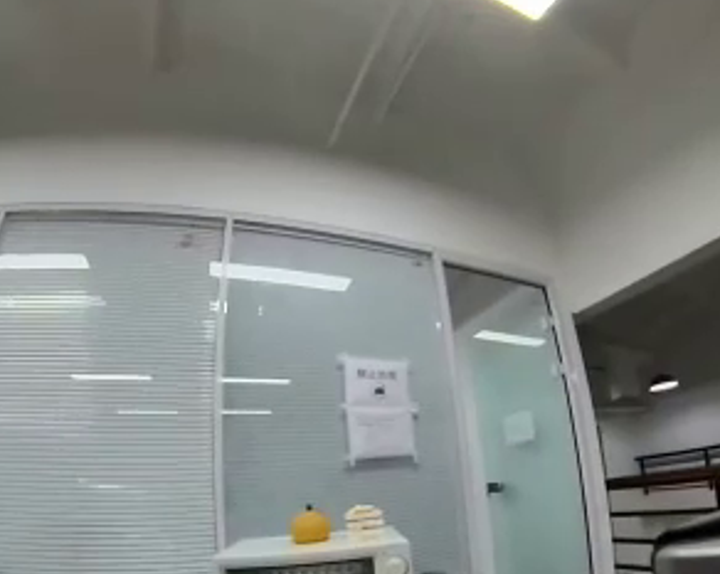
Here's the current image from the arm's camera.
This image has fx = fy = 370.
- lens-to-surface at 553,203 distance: 2.69m
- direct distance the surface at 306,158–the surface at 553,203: 1.82m
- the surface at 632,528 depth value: 1.72m
